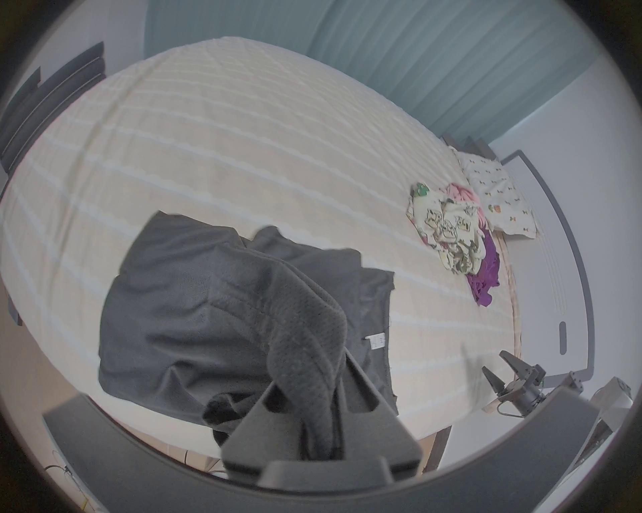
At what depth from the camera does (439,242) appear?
352 millimetres

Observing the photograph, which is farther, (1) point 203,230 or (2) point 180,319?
(1) point 203,230

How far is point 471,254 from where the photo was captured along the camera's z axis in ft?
1.10

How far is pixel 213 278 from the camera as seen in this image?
153 mm

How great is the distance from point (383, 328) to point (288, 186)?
25.5 cm

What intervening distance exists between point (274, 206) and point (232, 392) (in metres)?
0.23

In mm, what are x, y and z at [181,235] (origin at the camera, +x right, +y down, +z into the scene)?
(-146, -22, 152)

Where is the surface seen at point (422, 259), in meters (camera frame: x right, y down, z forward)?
(0.212, 0.005, 0.329)

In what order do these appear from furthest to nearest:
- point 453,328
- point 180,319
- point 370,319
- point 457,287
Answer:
1. point 457,287
2. point 453,328
3. point 370,319
4. point 180,319

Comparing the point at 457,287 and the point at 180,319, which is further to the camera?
the point at 457,287

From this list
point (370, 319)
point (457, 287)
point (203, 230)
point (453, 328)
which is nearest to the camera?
point (203, 230)

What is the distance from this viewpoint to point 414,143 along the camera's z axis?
1.912 feet

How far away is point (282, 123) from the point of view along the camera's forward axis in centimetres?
29.9

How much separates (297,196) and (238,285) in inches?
6.36

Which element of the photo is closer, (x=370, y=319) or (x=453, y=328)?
(x=370, y=319)

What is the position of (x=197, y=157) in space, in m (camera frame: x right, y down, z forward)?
(-0.185, -0.150, 0.205)

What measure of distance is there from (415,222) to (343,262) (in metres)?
0.24

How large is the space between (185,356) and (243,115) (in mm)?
405

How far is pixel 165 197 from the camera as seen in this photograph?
171 mm

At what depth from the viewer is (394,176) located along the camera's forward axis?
1.291ft

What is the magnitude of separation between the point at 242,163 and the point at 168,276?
190mm

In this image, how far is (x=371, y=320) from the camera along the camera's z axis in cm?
22.7

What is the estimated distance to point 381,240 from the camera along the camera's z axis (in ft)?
0.97
